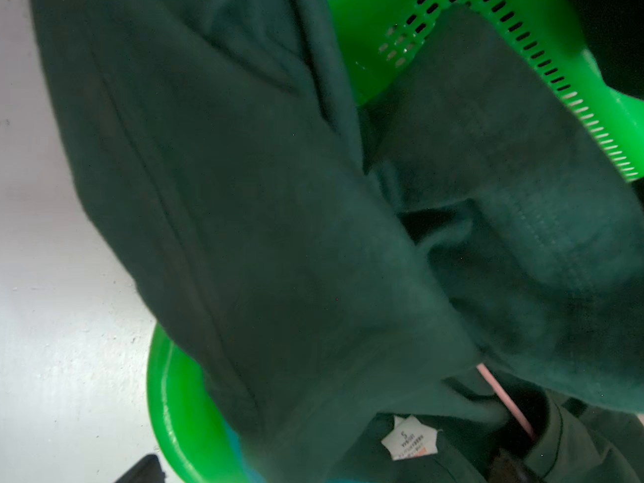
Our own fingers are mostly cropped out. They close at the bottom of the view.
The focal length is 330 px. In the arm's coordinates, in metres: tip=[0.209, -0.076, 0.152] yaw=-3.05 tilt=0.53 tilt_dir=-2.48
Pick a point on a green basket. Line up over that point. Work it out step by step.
Green basket: at (383, 23)
Spot straight below the gripper: (230, 327)
Error right in the picture ≈ 0.086 m
Error up in the picture ≈ 0.168 m
Picture right, in the arm's axes = (cos(yaw), sin(yaw)) = (cos(-3.05), sin(-3.05)) = (-0.996, -0.091)
Picture up, in the arm's axes = (-sin(yaw), cos(yaw)) = (0.091, -0.996)
Move = error right * picture right + error up * picture up = 0.086 * (-0.996, -0.091) + 0.168 * (0.091, -0.996) = (-0.070, -0.175) m
Goal = tip + move = (0.209, -0.076) + (-0.070, -0.175) = (0.139, -0.251) m
Distance to move = sqrt((-0.070)^2 + (-0.175)^2) = 0.188 m
Lined up already (within 0.02 m)? 0.188 >= 0.02, so no
